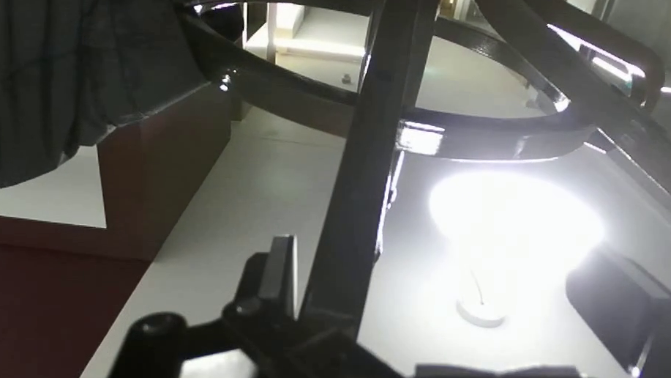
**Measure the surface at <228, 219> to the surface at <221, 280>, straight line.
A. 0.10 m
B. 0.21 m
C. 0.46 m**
C. 0.46 m

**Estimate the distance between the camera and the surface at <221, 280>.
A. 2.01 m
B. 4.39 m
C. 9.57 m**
A. 2.01 m

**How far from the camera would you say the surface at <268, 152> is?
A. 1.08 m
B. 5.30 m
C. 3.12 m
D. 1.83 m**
C. 3.12 m

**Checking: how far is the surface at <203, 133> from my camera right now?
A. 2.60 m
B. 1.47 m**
A. 2.60 m

